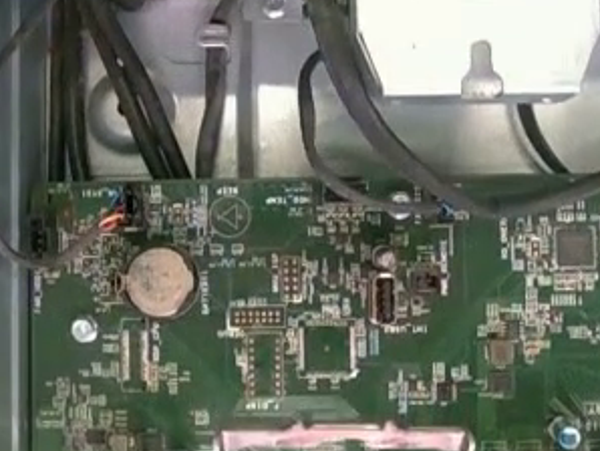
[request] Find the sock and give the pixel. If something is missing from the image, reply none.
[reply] none
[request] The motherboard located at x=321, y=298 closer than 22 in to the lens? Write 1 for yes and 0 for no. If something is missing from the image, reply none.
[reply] 1
